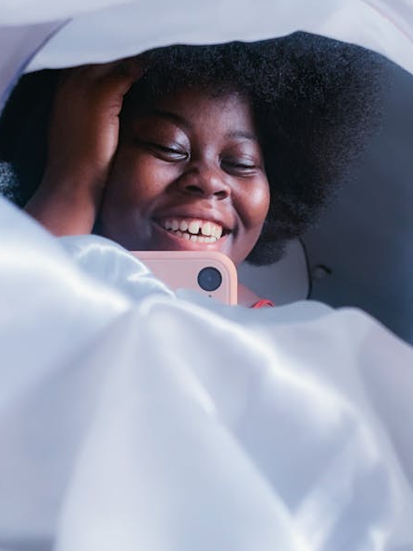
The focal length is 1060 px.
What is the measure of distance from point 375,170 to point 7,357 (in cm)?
60

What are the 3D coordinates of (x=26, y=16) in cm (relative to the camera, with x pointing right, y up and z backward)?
(-9, 13, -53)

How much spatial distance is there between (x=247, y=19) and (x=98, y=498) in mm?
517

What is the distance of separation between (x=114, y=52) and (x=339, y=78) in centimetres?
20

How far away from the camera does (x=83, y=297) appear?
0.40m

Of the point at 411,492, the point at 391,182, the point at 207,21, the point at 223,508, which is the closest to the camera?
the point at 223,508

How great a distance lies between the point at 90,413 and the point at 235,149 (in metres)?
0.49

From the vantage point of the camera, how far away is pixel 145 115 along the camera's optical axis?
0.84 metres

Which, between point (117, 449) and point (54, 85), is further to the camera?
point (54, 85)

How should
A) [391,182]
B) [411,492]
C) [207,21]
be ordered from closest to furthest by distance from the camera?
[411,492] < [207,21] < [391,182]

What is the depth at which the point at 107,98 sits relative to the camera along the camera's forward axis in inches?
33.2

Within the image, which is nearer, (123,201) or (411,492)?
(411,492)

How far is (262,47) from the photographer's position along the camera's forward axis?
828 mm

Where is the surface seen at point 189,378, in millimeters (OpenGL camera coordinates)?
(-6, -35, -357)

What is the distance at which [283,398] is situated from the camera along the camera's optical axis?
401 millimetres

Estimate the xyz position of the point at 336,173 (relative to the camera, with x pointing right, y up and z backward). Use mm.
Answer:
(112, 87, -923)

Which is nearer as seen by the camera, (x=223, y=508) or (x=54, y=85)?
(x=223, y=508)

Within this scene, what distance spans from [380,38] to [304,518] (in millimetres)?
483

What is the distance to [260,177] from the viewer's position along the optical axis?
0.87 meters

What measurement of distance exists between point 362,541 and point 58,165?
1.78 feet

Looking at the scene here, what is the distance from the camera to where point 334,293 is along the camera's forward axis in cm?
94

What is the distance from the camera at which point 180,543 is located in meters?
0.31

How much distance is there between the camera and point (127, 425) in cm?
34
